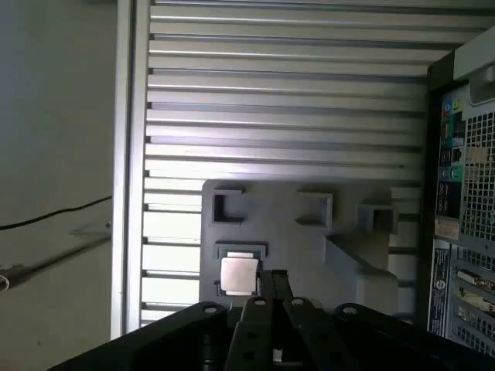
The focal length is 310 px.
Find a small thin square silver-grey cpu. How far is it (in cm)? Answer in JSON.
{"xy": [238, 273], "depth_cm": 33.8}
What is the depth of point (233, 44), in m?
0.35
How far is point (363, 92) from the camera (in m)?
0.35
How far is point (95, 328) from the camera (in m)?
1.22
